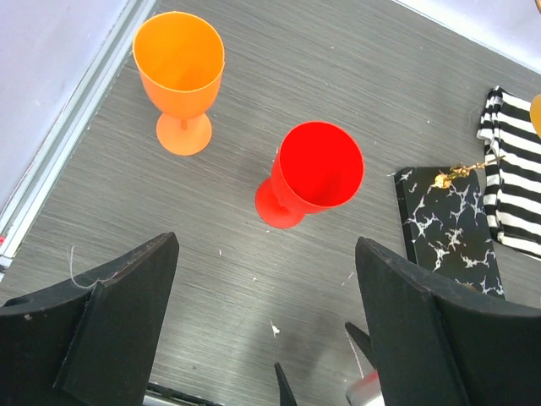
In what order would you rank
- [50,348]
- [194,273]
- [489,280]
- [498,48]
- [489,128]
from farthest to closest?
1. [498,48]
2. [489,128]
3. [489,280]
4. [194,273]
5. [50,348]

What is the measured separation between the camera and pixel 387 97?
545 millimetres

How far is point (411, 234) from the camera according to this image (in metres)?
0.475

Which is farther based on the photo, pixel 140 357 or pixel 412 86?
pixel 412 86

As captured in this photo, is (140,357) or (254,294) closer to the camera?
(140,357)

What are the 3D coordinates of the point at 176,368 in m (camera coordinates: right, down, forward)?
(-0.112, 0.193, 0.388)

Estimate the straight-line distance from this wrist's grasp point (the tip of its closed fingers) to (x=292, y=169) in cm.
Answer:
24.9

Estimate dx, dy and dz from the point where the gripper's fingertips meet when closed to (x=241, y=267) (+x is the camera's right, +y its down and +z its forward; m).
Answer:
(-0.036, 0.065, 0.282)

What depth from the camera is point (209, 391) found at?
390mm

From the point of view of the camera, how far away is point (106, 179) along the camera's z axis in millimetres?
420

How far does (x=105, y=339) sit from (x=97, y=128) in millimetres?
416

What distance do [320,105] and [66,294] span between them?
19.15 inches

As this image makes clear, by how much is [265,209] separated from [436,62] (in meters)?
0.423

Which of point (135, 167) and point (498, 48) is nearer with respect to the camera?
point (135, 167)

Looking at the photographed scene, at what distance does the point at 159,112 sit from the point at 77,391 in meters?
0.431

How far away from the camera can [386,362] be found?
110 mm

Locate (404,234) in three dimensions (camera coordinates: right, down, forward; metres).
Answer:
(0.198, 0.045, 0.489)

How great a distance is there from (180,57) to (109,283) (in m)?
0.325

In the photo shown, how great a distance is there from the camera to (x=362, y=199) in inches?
19.36

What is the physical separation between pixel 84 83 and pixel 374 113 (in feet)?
1.454

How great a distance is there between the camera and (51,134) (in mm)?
456

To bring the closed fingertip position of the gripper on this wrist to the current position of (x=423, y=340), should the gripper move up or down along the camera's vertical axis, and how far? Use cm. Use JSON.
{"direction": "down", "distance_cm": 1.8}

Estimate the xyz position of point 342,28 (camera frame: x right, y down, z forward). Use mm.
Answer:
(122, -299, 558)

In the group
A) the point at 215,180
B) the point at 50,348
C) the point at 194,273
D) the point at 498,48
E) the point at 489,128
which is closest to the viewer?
the point at 50,348

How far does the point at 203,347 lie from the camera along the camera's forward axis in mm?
400

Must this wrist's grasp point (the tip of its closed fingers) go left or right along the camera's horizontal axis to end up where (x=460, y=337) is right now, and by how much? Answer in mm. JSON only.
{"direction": "right", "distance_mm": 42}

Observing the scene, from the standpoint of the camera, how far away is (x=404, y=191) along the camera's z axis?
48.9cm
